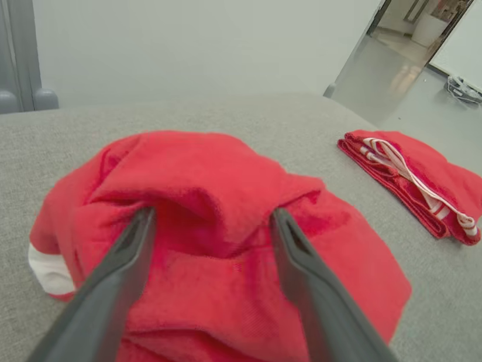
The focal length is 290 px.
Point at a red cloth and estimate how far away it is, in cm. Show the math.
Location: (447, 195)
Edges: (343, 138), (478, 218)
Apparent span = sqrt((478 - 343)**2 + (218 - 138)**2) = 157 px
True span ~ 18.4 cm
Depth = focal length * true span / apparent span = 290 * 18.4 / 157 = 34.0 cm
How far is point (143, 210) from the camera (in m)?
0.096
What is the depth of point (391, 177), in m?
0.343
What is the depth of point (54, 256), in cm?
14.3
